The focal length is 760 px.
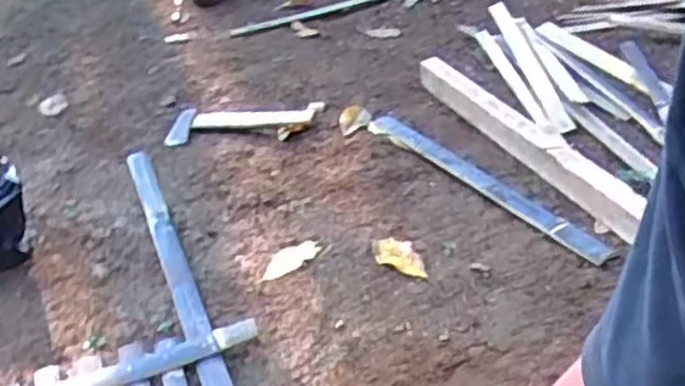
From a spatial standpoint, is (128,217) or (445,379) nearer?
(445,379)

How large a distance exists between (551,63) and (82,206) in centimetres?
81.0

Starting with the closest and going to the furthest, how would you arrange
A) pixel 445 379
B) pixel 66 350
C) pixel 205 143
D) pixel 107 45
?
pixel 445 379, pixel 66 350, pixel 205 143, pixel 107 45

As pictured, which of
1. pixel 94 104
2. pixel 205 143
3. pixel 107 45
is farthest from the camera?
pixel 107 45

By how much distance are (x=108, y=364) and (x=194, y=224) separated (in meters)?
0.292

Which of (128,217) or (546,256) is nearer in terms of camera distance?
(546,256)

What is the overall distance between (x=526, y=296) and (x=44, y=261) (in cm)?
68.2

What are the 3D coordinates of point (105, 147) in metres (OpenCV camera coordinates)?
(-0.428, -0.081, 1.353)

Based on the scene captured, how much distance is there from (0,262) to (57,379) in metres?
0.305

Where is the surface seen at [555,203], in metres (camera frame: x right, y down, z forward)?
(0.286, 0.015, 1.032)

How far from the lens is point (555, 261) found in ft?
3.066

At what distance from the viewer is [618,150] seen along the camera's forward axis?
1.098m

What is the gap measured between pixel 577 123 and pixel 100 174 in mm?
776

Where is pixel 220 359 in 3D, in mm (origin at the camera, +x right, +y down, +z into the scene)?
(-137, 188, 844)

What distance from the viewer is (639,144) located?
1.101 metres

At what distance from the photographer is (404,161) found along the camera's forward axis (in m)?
1.159

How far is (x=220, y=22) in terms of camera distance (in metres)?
1.772

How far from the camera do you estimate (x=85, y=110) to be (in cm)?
147.5

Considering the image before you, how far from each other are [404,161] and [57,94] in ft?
2.703

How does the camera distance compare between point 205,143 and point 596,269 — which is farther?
point 205,143

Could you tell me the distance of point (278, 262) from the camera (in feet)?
3.270

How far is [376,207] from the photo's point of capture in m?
1.083

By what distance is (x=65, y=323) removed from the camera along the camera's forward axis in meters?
0.953
